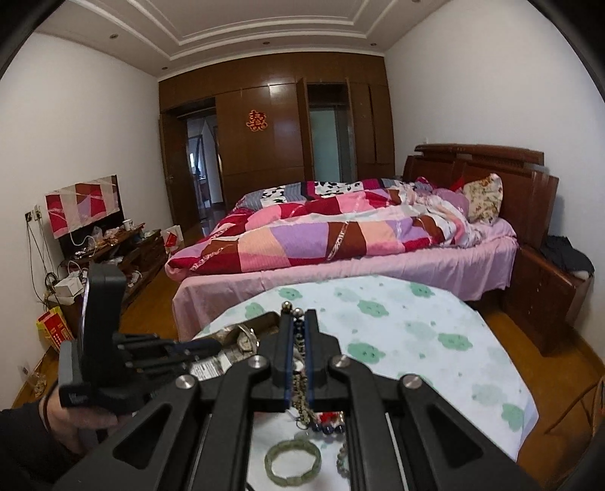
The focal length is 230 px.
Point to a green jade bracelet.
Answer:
[293,461]

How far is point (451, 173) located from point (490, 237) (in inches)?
37.66

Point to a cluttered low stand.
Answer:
(114, 250)

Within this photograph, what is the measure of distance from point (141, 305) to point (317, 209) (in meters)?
1.60

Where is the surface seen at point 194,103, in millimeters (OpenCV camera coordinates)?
(-1606, -2442, 2798)

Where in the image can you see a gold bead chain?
(300,393)

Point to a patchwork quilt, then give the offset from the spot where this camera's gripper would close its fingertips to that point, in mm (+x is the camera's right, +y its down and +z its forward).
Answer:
[340,230], offset (202, -164, 916)

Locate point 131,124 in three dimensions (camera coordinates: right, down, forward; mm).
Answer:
(-2065, -1675, 1990)

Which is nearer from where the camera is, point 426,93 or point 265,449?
point 265,449

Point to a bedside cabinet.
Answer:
[548,298]

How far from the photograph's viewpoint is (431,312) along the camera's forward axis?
1.316 ft

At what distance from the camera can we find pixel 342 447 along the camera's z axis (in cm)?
20.5

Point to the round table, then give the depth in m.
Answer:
(415, 332), 0.367 m

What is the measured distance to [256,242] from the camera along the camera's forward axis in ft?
3.33

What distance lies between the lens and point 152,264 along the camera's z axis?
205.2cm

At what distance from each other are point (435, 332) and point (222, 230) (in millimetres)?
1290

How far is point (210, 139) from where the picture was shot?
13.161 feet

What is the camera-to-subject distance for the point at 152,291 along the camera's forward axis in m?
1.81

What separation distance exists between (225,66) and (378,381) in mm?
3947

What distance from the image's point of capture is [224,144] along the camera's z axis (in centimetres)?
299.1

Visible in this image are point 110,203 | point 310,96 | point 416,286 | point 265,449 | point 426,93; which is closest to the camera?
point 265,449

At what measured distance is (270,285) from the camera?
0.95m

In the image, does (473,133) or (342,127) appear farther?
(342,127)
